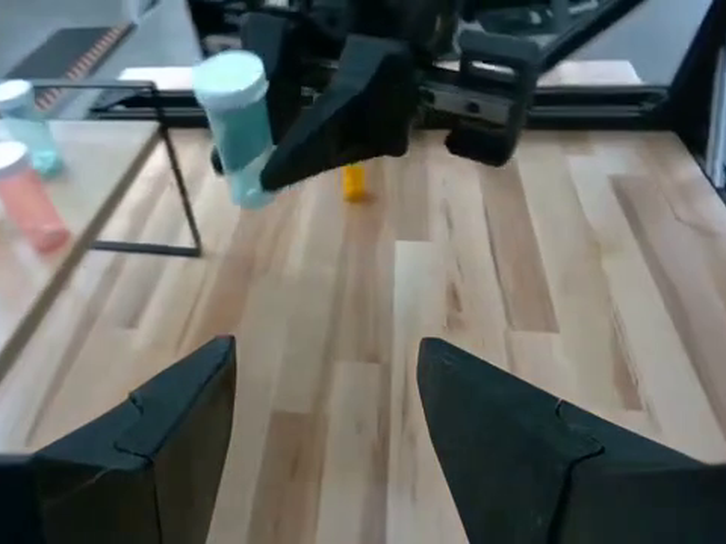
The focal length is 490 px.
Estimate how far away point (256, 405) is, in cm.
37.2
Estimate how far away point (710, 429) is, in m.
0.327
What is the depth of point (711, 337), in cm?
37.4
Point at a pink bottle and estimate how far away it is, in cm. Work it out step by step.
Location: (2, 163)
Edges: (4, 205), (42, 186)
Apparent span = √((42 − 4)² + (205 − 186)²) = 42 px
Real span ≈ 2.2 cm
Depth = focal length × real span ÷ apparent span = 490 × 2.2 ÷ 42 = 25.7 cm
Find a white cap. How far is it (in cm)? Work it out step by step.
Location: (230, 83)
Edges: (192, 88), (263, 72)
Apparent span = √((263 − 192)² + (88 − 72)²) = 73 px
Real span ≈ 2.4 cm
Depth = focal length × real span ÷ apparent span = 490 × 2.4 ÷ 73 = 16.1 cm
